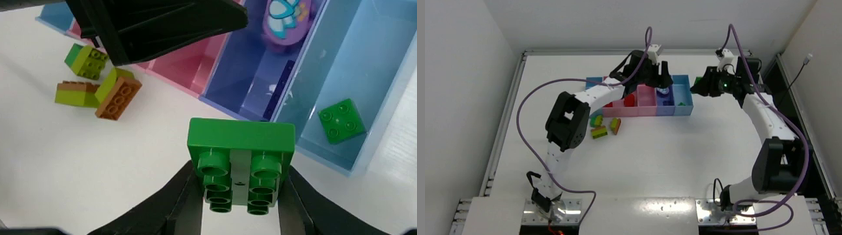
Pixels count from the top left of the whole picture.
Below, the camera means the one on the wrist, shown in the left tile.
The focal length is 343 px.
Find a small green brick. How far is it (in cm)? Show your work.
Pixel: (341, 121)
Edge pixels: (333, 104), (348, 138)
Span in pixels = √((348 - 333)² + (138 - 104)²) = 37 px
Actual span ≈ 3.3 cm
Distance = focal length × actual span / span in pixels = 343 × 3.3 / 37 = 30.6 cm
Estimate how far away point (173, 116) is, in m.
0.417
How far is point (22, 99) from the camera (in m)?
0.570
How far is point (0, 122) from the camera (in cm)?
59.4
